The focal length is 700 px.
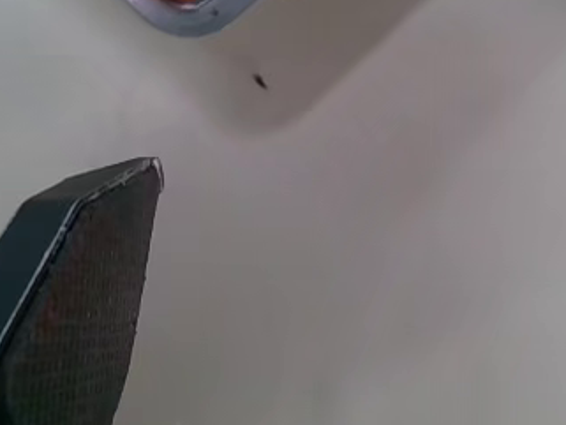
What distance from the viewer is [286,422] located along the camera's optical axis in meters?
0.166

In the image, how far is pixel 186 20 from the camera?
0.610ft

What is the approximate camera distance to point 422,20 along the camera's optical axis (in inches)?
9.06

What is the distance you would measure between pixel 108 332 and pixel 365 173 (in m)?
0.132

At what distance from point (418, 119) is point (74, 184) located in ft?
0.477

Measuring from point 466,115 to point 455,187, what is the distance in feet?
0.089

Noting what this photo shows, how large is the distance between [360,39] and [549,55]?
6.5cm

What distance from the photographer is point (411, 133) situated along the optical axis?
210 millimetres

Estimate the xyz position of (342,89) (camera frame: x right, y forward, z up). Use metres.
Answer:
(0.019, 0.215, 0.039)

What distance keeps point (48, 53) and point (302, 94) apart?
0.079 meters

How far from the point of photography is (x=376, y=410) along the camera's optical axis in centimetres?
17.1

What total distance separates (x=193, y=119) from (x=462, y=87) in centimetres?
8.6

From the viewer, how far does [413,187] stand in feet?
0.662

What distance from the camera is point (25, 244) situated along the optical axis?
0.231 feet

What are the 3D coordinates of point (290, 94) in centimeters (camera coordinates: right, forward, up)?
(0.2, 21.2, 3.7)

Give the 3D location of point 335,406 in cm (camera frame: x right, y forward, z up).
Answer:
(1.3, 17.0, -4.6)

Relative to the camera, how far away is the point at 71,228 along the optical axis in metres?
0.073

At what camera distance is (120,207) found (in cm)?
8.6
